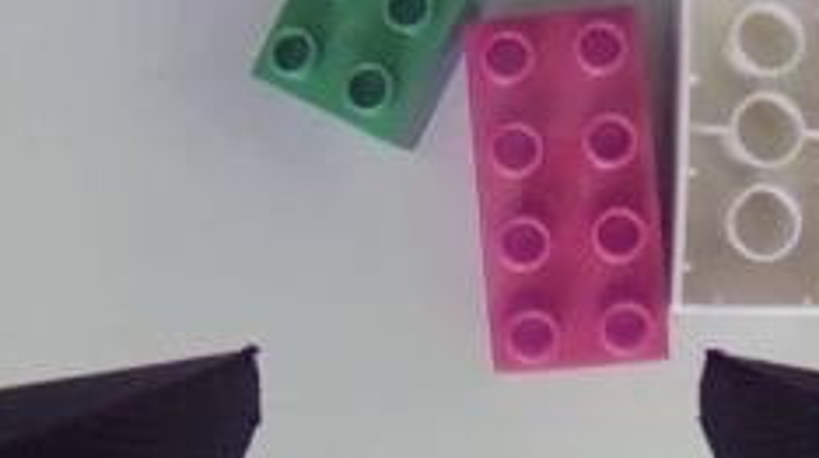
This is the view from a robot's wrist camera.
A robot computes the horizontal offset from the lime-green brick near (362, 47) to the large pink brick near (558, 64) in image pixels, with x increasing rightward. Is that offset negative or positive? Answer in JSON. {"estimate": "positive"}
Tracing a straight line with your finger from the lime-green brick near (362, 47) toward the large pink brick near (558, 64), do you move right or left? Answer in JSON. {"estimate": "right"}
